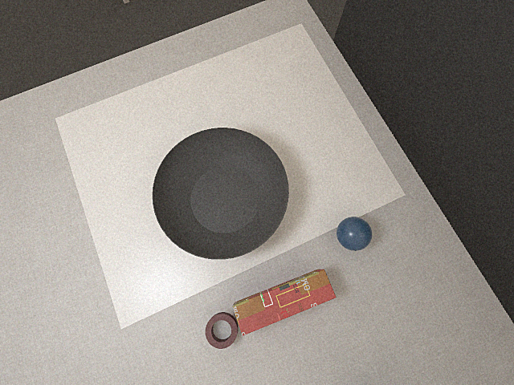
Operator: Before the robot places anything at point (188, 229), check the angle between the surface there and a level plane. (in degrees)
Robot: 43°
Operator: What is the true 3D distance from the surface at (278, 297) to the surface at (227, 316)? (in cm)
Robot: 9.0cm
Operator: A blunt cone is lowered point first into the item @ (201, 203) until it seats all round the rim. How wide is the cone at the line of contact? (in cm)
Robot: 21.6cm
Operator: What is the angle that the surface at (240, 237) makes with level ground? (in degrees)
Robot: 38°
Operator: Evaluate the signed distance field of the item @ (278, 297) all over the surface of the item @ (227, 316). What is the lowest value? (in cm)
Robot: 0.7cm
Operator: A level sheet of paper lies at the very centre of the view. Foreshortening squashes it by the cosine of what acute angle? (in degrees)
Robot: 14°
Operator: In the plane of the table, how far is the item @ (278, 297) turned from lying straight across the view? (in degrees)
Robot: 21°
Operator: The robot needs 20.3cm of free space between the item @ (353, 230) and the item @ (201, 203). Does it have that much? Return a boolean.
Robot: false
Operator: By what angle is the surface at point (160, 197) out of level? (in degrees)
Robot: 68°
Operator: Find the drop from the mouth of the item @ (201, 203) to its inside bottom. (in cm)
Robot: 6.3cm
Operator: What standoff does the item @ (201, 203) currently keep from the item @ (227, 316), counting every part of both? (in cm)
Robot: 9.2cm
